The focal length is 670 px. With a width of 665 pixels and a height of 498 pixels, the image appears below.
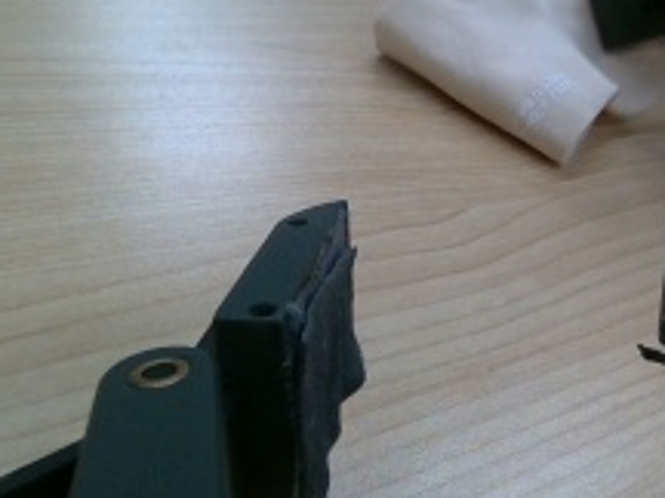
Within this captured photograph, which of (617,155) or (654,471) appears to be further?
(617,155)

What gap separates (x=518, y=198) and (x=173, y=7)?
0.14 metres

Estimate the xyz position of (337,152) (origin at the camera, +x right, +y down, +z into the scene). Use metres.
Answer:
(0.002, -0.028, 0.197)

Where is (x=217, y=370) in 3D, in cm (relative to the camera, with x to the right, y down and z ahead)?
(-1.2, 1.3, 7.3)

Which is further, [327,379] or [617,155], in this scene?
[617,155]

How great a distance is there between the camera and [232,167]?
0.18 metres

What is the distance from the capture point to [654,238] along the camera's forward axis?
0.19 meters

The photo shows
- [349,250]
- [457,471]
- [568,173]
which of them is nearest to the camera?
[349,250]

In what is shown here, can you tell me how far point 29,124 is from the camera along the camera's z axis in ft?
0.60

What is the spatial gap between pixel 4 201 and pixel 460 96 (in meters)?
0.13

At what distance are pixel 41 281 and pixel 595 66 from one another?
191 millimetres

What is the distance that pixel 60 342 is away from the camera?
13.6 centimetres

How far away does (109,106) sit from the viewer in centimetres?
19.5

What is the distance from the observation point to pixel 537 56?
0.699ft

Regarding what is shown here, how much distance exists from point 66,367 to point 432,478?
7.1cm

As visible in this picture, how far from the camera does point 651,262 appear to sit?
0.18m

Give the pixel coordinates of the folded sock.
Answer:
(500,53)

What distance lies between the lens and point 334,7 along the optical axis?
268mm
